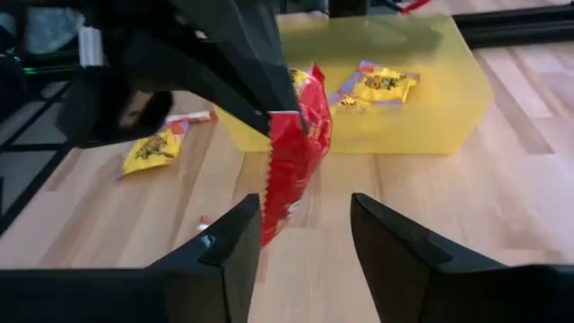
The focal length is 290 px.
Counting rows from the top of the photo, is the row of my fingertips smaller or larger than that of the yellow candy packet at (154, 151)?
larger
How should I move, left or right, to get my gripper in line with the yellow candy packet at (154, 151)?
left
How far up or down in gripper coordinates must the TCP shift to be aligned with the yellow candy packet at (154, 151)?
down 5.1 cm
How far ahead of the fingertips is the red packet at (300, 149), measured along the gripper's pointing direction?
1.3 cm
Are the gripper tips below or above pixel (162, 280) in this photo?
above
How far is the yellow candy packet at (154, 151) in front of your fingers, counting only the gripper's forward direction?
21.6 cm
